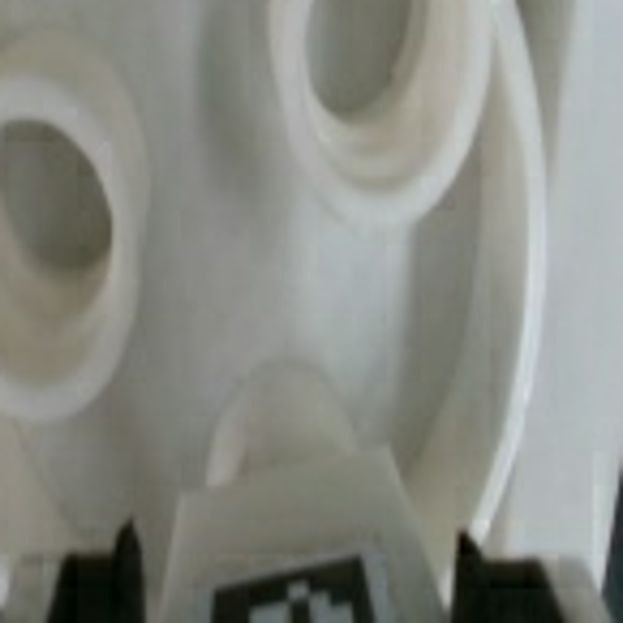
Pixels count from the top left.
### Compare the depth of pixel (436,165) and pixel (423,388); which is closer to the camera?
Pixel (436,165).

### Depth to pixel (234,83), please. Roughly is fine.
About 5 in.

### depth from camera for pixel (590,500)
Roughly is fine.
About 5 in.

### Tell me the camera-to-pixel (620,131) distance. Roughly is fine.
About 5 in.

